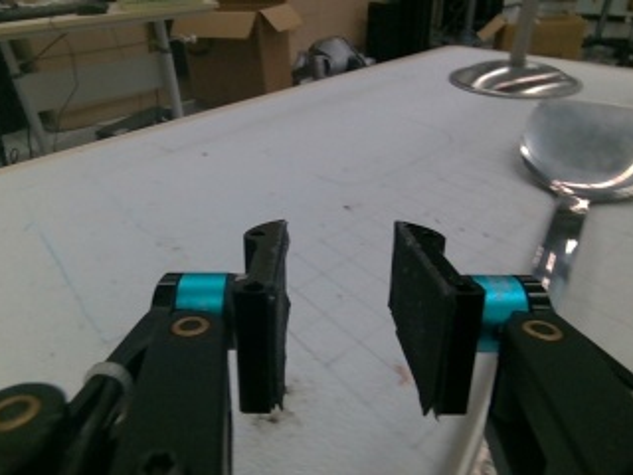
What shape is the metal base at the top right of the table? It is round, like a flat disc.
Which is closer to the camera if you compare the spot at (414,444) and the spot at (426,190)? The spot at (414,444)
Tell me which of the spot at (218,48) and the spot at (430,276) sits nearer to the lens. The spot at (430,276)
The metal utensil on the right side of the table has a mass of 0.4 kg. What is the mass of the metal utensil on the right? Its mass is 0.4 kg.
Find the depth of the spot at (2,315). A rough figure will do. 215 millimeters
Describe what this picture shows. A black gripper with two open jaws is held over a scuffed white table, with a metal utensil and a round metal stand base on the table and cardboard boxes in the background.
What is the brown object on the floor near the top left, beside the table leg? A cardboard box
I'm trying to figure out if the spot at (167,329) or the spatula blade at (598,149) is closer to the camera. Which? The spot at (167,329)
